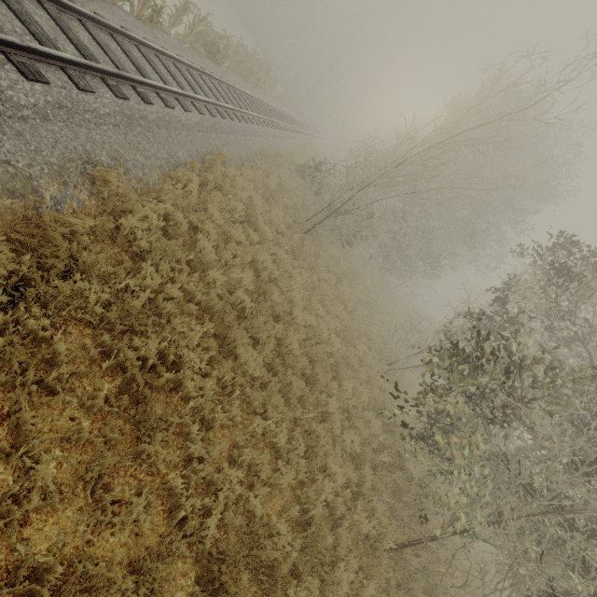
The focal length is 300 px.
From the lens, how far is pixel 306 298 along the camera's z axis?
10.5 m

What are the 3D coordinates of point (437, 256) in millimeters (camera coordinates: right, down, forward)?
(10260, -3144, 22109)

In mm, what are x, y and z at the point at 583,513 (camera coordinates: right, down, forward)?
(4926, 3717, 5160)

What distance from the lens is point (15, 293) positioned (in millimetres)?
3396

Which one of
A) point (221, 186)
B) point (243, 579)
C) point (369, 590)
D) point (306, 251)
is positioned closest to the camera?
point (243, 579)

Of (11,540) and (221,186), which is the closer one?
(11,540)

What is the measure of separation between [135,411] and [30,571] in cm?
160

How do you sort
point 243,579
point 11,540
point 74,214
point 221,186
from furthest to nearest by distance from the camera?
1. point 221,186
2. point 74,214
3. point 243,579
4. point 11,540

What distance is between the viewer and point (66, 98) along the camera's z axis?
200 inches

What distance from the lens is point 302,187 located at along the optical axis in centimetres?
1925

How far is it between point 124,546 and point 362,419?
7091 millimetres

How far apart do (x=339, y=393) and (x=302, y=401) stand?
5.92 ft

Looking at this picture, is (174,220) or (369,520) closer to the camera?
(174,220)

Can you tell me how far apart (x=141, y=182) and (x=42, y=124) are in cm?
173

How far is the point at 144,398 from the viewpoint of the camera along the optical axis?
13.4 ft

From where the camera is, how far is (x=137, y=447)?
3.68m

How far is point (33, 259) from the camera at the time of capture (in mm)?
3672

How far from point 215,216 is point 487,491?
840 centimetres

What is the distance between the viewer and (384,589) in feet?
20.8

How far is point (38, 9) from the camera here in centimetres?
566

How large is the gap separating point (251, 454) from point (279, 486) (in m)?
0.93

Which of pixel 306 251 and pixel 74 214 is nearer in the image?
pixel 74 214
